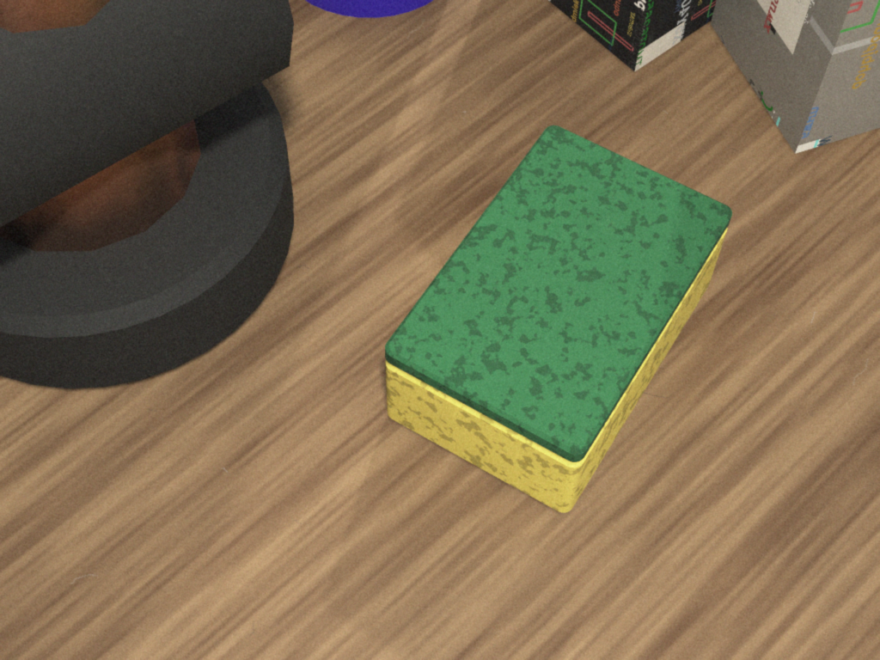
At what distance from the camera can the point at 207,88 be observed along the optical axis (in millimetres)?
330

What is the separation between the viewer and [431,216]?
0.41m

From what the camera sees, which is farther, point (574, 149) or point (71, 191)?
point (574, 149)

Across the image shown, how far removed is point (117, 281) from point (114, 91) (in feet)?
0.21

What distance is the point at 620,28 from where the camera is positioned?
17.27 inches

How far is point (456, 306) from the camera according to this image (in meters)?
0.35

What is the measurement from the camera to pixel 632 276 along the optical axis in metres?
0.36

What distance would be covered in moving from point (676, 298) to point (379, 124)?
0.411 ft

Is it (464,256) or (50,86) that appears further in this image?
(464,256)

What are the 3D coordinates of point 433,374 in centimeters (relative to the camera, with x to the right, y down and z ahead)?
(-0.2, 1.1, 34.4)

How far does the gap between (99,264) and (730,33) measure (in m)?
0.22

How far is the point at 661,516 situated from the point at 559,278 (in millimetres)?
69

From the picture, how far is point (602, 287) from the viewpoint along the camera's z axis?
1.176ft

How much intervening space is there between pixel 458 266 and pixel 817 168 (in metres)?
0.14

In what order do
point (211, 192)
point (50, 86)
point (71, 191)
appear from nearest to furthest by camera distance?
1. point (50, 86)
2. point (71, 191)
3. point (211, 192)

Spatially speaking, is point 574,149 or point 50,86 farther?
point 574,149

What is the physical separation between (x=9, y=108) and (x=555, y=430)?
0.481ft

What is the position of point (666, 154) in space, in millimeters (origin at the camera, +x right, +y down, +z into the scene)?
(71, -55, 429)

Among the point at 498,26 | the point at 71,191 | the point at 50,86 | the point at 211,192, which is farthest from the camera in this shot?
the point at 498,26

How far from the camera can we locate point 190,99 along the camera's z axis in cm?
32.9

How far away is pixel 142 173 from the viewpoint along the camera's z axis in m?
0.35

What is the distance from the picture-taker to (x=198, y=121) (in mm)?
388

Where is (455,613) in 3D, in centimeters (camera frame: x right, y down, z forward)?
(0.4, 7.2, 35.0)
